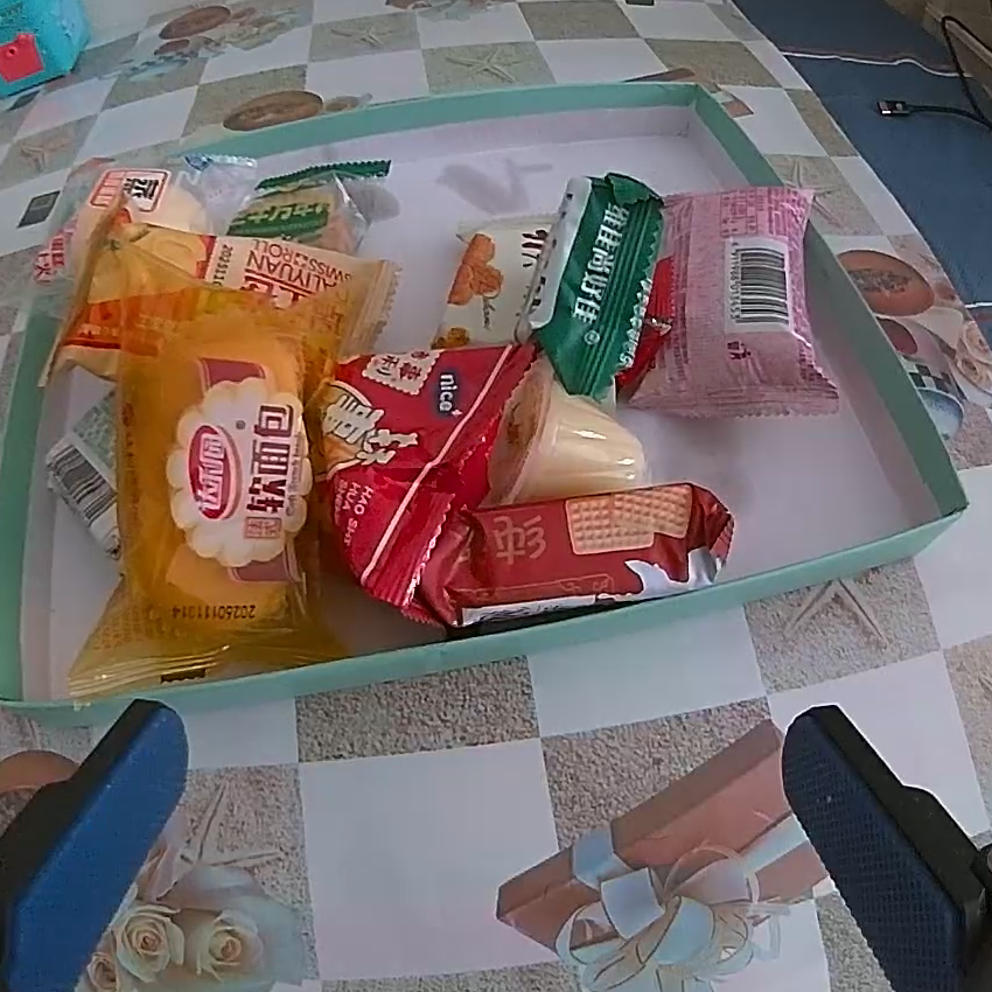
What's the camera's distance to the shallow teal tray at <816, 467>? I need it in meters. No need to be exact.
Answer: about 0.22 m
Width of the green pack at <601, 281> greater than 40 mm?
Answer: no
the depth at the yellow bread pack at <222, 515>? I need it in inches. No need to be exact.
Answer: about 6 in
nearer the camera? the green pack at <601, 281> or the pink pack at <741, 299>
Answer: the green pack
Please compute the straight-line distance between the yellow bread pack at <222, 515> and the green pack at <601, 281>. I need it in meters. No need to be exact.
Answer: about 0.10 m
